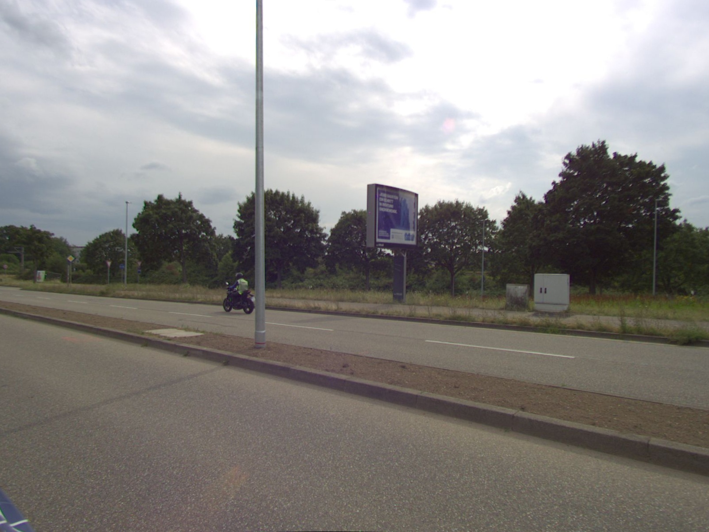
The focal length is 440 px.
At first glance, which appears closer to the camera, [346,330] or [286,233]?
[346,330]

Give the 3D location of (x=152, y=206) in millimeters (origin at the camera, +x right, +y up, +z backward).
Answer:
(-24699, 7000, -52733)

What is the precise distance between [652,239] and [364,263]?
2873 centimetres

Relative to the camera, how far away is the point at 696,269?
6399 cm

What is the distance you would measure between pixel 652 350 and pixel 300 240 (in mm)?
42854

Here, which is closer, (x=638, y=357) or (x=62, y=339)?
(x=638, y=357)

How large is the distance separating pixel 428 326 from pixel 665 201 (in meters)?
39.8

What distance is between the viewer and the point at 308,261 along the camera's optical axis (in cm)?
5187

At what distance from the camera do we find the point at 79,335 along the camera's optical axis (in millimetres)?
10375

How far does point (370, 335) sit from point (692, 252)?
232ft

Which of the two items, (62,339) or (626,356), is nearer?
(626,356)

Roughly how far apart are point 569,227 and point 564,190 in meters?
6.57

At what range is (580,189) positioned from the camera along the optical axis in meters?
41.2

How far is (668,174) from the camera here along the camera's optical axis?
135ft

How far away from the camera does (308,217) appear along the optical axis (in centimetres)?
5137

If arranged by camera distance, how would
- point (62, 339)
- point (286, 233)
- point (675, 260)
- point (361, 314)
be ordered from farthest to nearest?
point (675, 260)
point (286, 233)
point (361, 314)
point (62, 339)

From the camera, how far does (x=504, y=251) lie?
61426 millimetres

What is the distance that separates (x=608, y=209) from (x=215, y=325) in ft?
118

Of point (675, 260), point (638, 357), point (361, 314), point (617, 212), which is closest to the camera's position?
point (638, 357)

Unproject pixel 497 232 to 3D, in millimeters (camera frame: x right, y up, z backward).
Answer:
(18124, 4159, -57232)

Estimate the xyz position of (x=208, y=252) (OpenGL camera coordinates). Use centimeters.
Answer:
(-1763, 164, -5253)

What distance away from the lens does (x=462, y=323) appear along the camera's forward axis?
14183 mm

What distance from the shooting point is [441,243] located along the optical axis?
194ft
